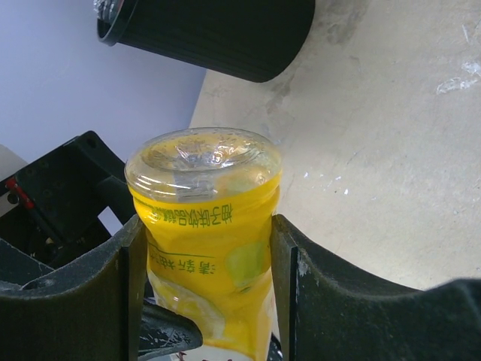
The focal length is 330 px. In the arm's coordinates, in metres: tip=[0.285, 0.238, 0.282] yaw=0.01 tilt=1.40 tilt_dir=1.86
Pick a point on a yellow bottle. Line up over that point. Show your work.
Yellow bottle: at (204, 171)
Spot straight below the gripper: (471, 257)
Gap right in the image ≈ 0.030 m, after correcting for the viewing angle (in raw pixels, the point is left of the landing spot)
Gap up in the image ≈ 0.009 m
Image right, in the arm's axes = (cos(yaw), sin(yaw)) = (cos(0.01), sin(0.01)) = (1.000, 0.010)
Image up, in the arm's axes = (-sin(yaw), cos(yaw)) = (-0.010, 1.000)
Move = gap right * image right + gap up * image up = 0.030 * (1.000, 0.010) + 0.009 * (-0.010, 1.000) = (0.030, 0.009) m
Goal = tip + move = (0.285, 0.238) + (0.030, 0.009) = (0.315, 0.247) m
Distance to move = sqrt(0.030^2 + 0.009^2) = 0.031 m
Lined up already (within 0.02 m)? 0.031 >= 0.02, so no
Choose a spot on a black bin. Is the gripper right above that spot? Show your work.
Black bin: at (235, 37)
Spot straight below the gripper: (471, 257)
Gap right in the image ≈ -0.160 m
Gap up in the image ≈ 0.312 m
Image right, in the arm's axes = (cos(yaw), sin(yaw)) = (cos(0.01), sin(0.01)) = (1.000, 0.010)
Image up, in the arm's axes = (-sin(yaw), cos(yaw)) = (-0.010, 1.000)
Move = gap right * image right + gap up * image up = -0.160 * (1.000, 0.010) + 0.312 * (-0.010, 1.000) = (-0.163, 0.310) m
Goal = tip + move = (0.285, 0.238) + (-0.163, 0.310) = (0.122, 0.548) m
Distance to move = sqrt((-0.163)^2 + 0.310^2) = 0.350 m
Lined up (within 0.02 m)? 0.350 >= 0.02, so no
